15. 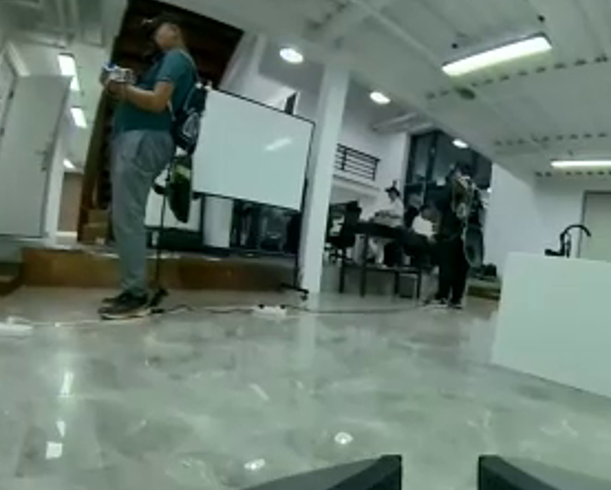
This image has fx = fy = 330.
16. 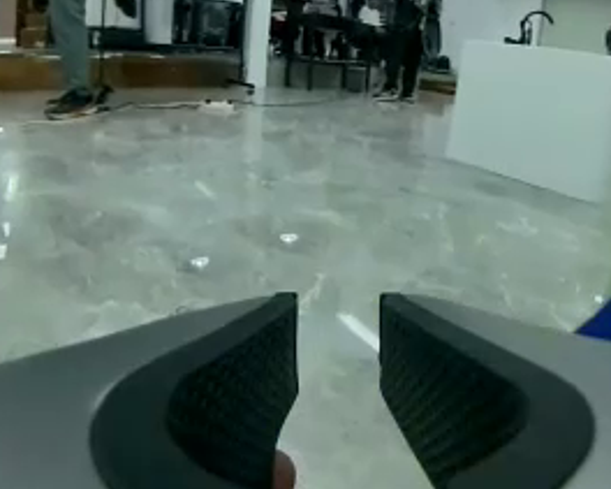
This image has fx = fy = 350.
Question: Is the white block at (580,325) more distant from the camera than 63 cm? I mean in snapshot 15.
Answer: Yes.

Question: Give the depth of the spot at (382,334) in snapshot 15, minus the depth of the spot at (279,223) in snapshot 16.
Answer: 98 cm.

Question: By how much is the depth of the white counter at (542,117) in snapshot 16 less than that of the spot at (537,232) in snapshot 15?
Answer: 453 cm.

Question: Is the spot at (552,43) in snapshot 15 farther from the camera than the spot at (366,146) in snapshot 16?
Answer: Yes.

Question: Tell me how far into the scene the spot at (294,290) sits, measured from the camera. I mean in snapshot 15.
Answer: 329 cm.

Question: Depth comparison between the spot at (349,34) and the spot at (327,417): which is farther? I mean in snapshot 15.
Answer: The spot at (349,34).

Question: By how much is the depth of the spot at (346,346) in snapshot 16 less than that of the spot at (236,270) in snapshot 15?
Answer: 276 cm.

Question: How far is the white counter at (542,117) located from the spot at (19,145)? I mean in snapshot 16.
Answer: 209 cm.

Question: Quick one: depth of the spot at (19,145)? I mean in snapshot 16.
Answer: 117 cm.

